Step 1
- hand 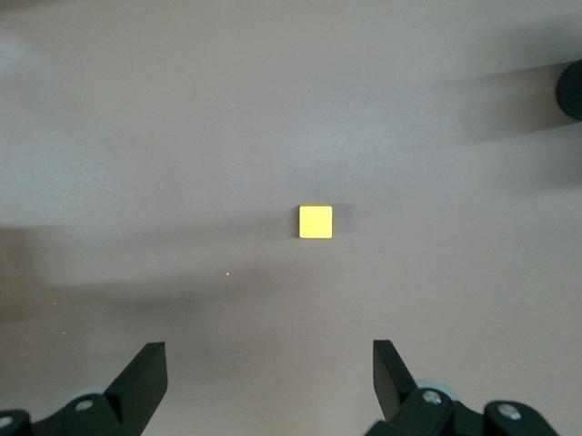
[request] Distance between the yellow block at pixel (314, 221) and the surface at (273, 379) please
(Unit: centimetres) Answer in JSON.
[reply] {"answer_cm": 30.3}
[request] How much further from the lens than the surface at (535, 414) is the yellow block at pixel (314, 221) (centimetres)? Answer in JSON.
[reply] {"answer_cm": 45.7}
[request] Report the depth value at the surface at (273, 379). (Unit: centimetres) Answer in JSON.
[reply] {"answer_cm": 63.0}
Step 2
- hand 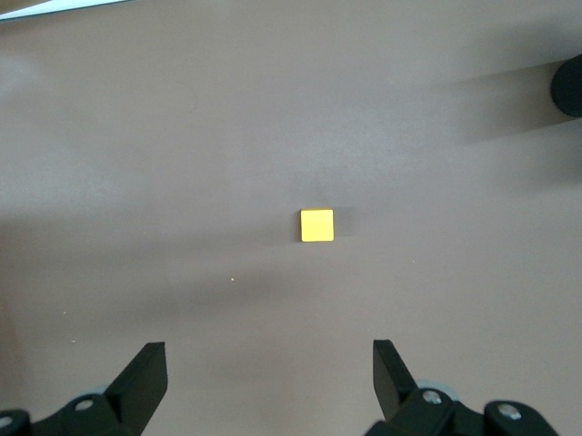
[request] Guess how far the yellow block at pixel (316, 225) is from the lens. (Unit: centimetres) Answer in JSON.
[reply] {"answer_cm": 56.4}
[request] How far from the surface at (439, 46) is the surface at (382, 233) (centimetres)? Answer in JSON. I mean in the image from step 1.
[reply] {"answer_cm": 31.0}
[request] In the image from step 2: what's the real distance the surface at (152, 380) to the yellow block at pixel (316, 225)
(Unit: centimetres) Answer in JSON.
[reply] {"answer_cm": 44.0}
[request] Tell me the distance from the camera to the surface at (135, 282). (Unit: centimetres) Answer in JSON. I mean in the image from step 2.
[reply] {"answer_cm": 62.3}
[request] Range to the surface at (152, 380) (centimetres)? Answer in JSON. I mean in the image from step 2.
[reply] {"answer_cm": 13.7}
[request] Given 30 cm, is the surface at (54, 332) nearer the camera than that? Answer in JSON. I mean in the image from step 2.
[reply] {"answer": false}
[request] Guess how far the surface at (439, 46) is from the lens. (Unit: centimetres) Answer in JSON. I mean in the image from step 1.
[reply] {"answer_cm": 55.2}
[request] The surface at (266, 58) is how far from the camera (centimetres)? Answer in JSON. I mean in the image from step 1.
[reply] {"answer_cm": 55.9}
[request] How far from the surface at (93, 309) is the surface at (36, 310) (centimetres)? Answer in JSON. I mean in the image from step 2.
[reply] {"answer_cm": 10.6}
